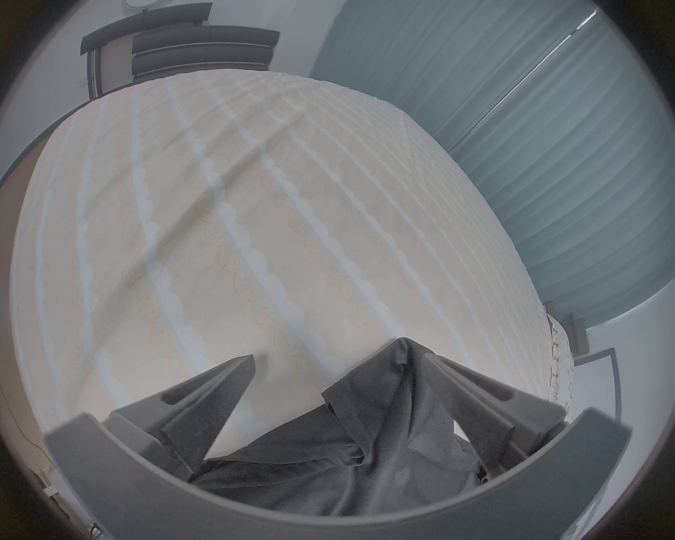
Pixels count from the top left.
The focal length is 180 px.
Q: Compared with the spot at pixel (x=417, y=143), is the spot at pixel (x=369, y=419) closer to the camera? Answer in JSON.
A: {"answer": true}
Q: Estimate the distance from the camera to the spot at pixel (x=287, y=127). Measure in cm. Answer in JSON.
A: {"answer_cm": 25}
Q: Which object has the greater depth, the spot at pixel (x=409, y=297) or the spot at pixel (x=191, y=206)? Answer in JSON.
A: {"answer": "spot at pixel (x=409, y=297)"}
